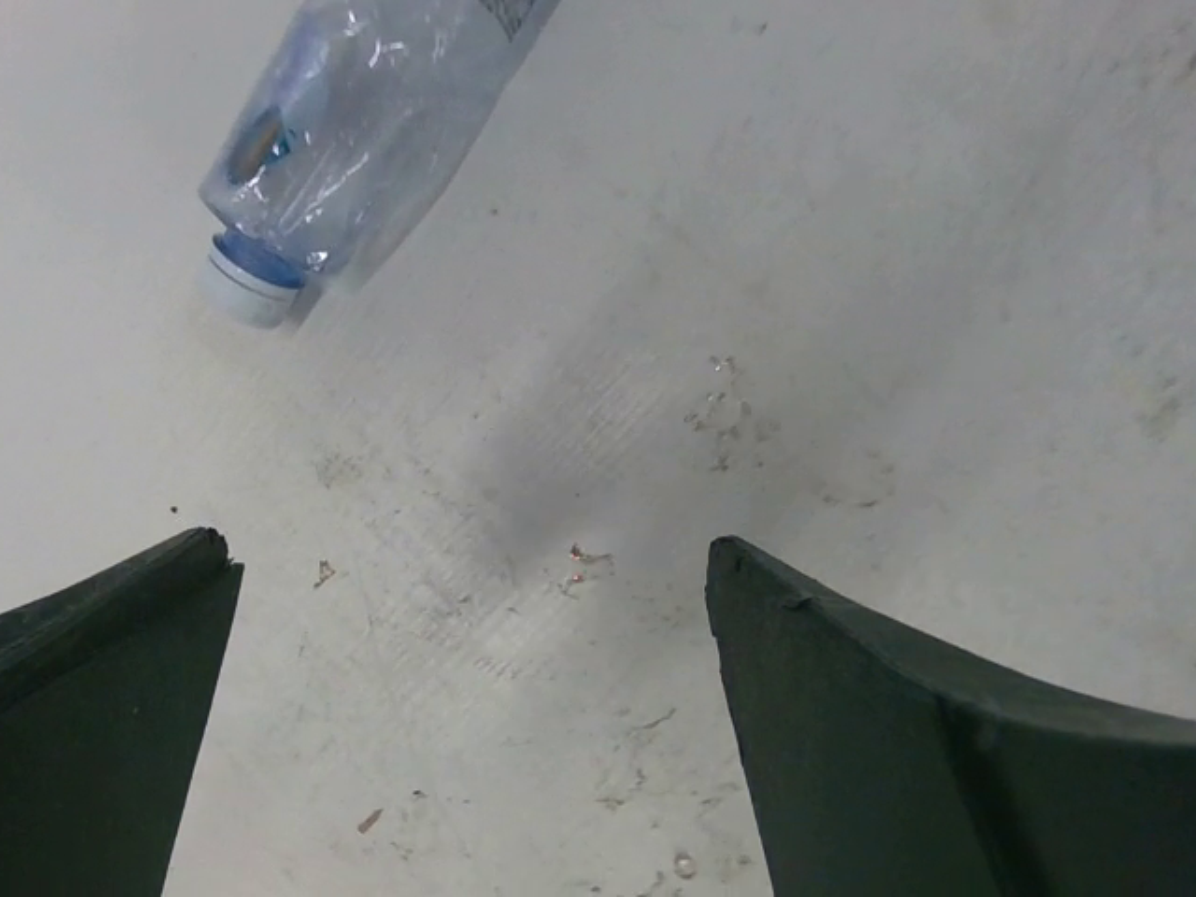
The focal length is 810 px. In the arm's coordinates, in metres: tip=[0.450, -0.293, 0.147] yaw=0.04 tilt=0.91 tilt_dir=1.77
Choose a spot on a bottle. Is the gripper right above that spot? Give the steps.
Bottle: pixel (389, 70)
Going straight down, the gripper lands at: (558, 512)
Error right in the image ≈ -0.052 m
Error up in the image ≈ 0.145 m
Image right, in the arm's axes = (cos(yaw), sin(yaw)) = (cos(0.04), sin(0.04)) = (0.999, 0.040)
Image up, in the arm's axes = (-sin(yaw), cos(yaw)) = (-0.040, 0.999)
Move = error right * image right + error up * image up = -0.052 * (0.999, 0.040) + 0.145 * (-0.040, 0.999) = (-0.058, 0.143) m
Goal = tip + move = (0.450, -0.293) + (-0.058, 0.143) = (0.392, -0.150) m
Length of the move = sqrt((-0.058)^2 + 0.143^2) = 0.154 m
Lined up (within 0.02 m)? 0.154 >= 0.02, so no
